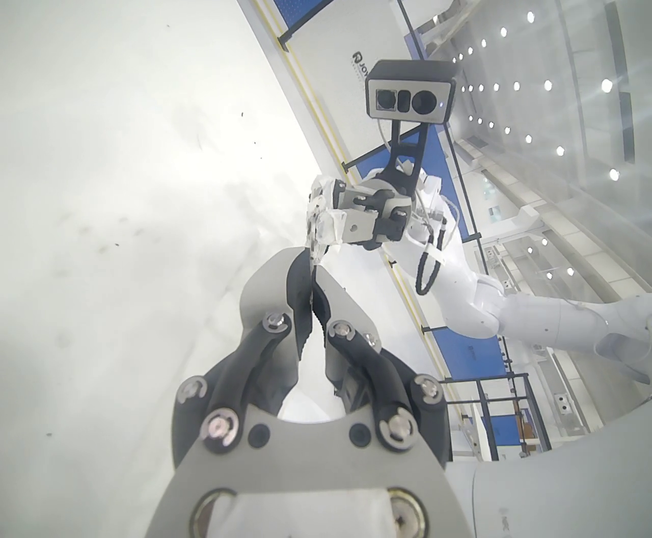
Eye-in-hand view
The camera depth at the spot at pixel (69, 143) is 16.5 centimeters.
Measured point to point, the spot at pixel (517, 105) and the spot at pixel (215, 166) are 686.7 centimeters apart.
The spot at pixel (196, 254) has a depth from the camera of 23.9 centimeters.
In this photo, of the spot at pixel (517, 105) and the spot at pixel (391, 25), the one closer to the camera is the spot at pixel (391, 25).
Of the spot at pixel (215, 166) and the spot at pixel (72, 238), the one nearer the lens is the spot at pixel (72, 238).
The estimated depth of the spot at pixel (512, 330) from the camera is 42.9 centimeters.
